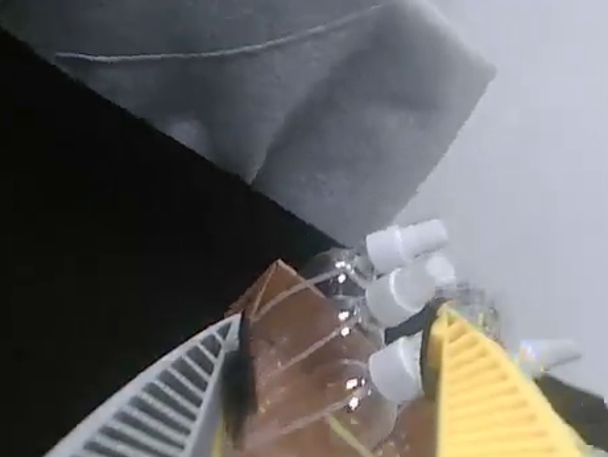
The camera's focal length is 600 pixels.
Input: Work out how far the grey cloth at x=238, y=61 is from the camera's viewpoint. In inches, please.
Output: Roughly 16.6 inches.
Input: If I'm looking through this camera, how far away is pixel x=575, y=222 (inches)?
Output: About 30.2 inches from the camera.
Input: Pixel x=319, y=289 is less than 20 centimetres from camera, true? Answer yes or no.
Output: No.
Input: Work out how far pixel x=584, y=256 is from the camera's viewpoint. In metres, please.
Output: Close to 0.758 metres.
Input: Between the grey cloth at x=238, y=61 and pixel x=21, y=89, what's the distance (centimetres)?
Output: Roughly 14.2 centimetres.
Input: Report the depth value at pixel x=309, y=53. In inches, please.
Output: 16.6 inches.
